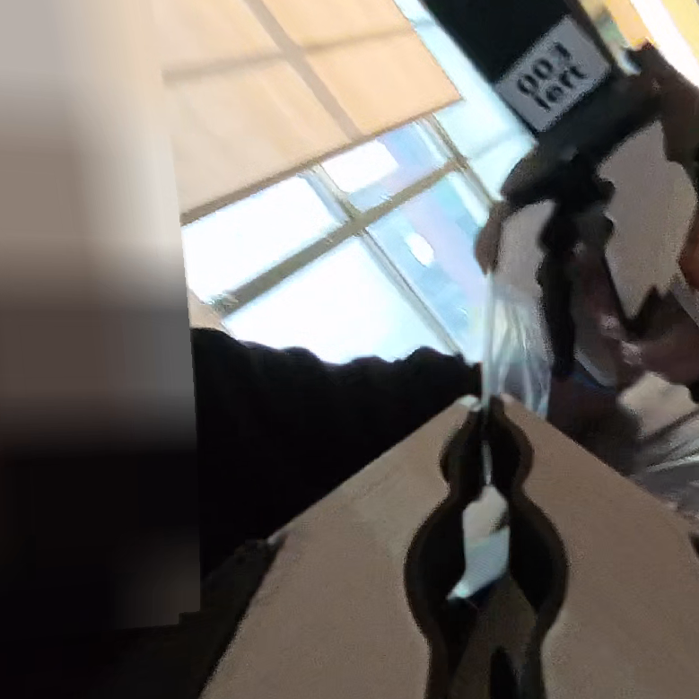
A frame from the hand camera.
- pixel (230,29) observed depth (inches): 122.9
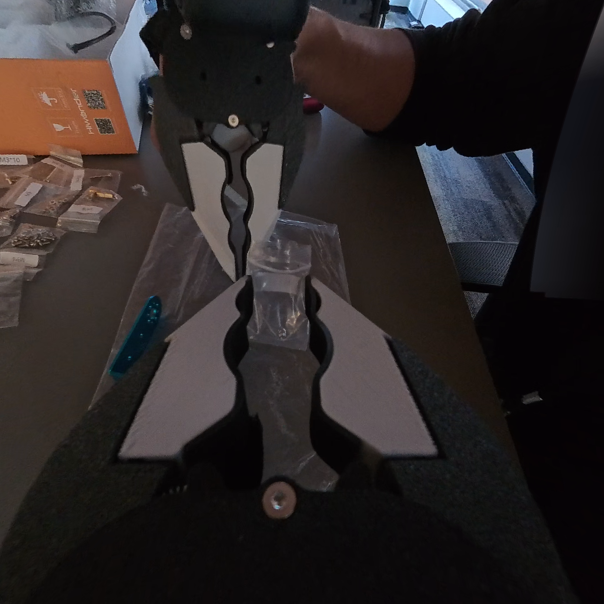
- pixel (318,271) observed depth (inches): 10.5
